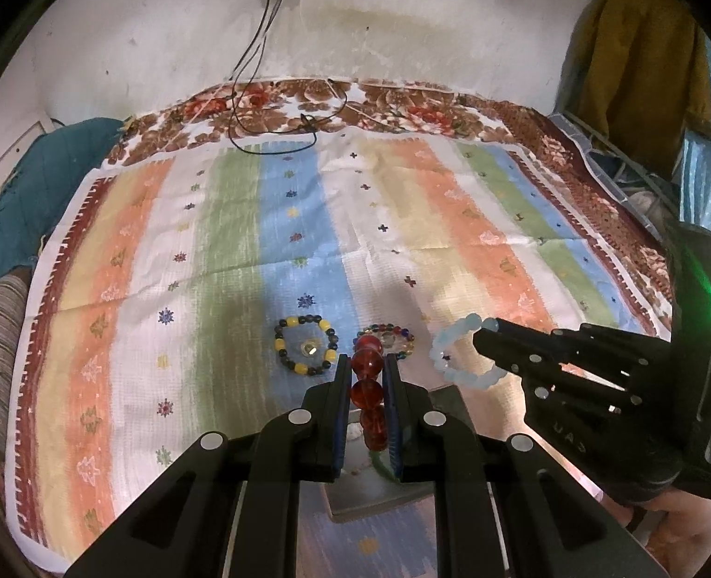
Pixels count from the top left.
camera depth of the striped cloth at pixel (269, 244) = 40.4 cm.
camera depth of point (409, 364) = 31.6 cm.
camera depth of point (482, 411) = 28.2 cm.
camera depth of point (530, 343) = 14.1 cm.
